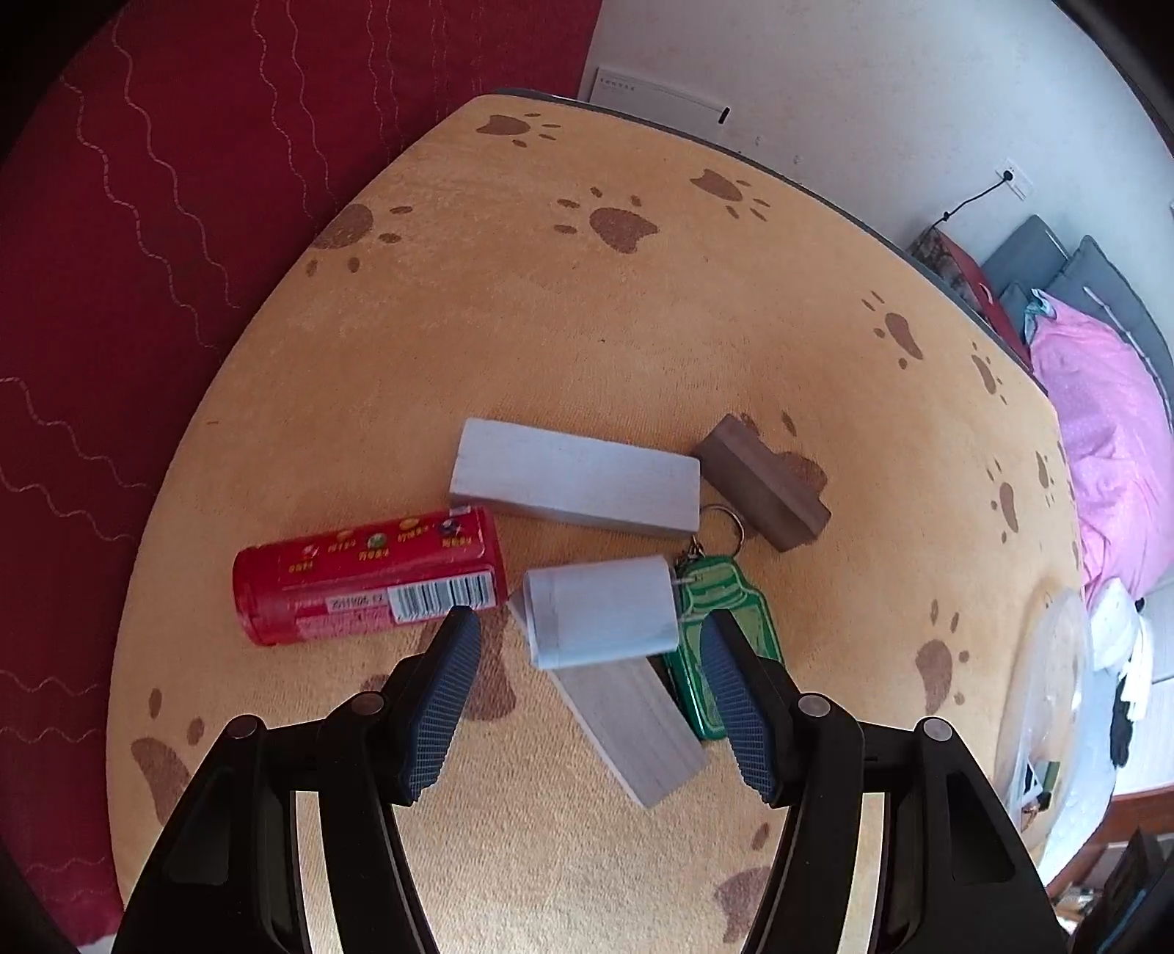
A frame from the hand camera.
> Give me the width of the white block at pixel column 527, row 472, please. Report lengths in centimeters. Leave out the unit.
3.1
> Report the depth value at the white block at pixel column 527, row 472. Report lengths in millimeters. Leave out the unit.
155
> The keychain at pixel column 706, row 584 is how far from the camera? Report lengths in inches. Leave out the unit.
6.0
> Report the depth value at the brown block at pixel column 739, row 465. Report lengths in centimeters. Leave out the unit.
16.4
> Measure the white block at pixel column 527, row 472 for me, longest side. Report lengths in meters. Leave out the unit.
0.089
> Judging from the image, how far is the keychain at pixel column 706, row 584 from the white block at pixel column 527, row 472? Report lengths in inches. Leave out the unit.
2.9
